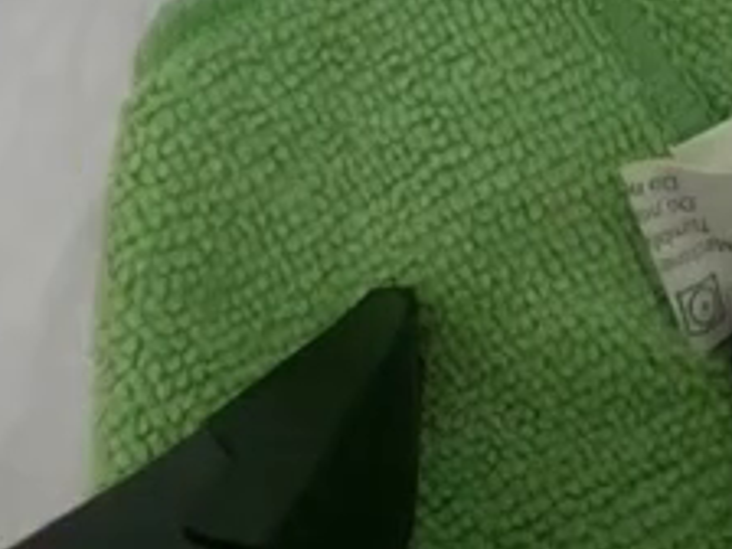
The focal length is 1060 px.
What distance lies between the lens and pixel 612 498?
0.108 m

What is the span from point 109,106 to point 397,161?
0.111ft

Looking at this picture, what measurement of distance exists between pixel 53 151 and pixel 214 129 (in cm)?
2.0

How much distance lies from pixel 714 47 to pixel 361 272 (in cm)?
4.5

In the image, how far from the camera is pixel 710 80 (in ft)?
0.362

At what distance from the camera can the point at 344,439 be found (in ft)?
0.248

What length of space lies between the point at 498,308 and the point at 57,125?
54mm

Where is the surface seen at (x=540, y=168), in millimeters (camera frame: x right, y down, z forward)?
(19, -11, 111)

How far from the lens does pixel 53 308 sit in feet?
0.399

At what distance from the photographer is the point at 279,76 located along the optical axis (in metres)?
0.117

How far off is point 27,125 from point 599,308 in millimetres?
68

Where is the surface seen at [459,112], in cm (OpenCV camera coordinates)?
(1.0, -1.8, 11.3)

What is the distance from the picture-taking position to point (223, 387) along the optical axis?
0.371ft

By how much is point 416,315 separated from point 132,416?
32mm

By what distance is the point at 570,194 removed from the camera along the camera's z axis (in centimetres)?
11.1

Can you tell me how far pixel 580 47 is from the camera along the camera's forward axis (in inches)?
4.43

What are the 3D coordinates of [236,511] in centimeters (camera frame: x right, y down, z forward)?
(-0.7, 1.4, 6.6)

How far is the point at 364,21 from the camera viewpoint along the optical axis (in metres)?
0.117
